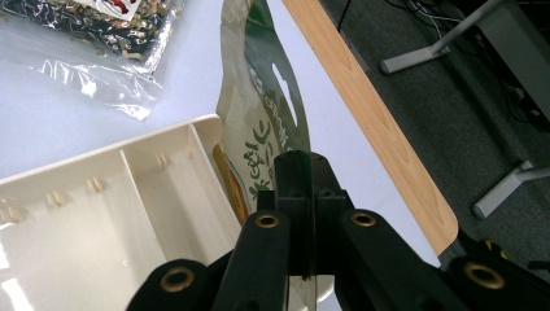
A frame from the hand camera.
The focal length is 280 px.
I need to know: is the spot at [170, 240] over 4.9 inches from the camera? Yes.
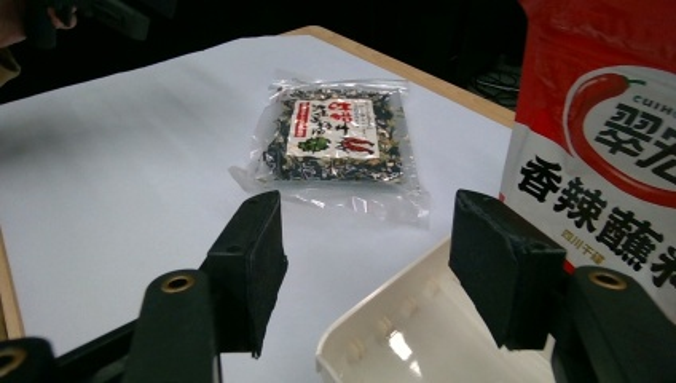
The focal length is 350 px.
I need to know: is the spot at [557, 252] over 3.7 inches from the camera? No.
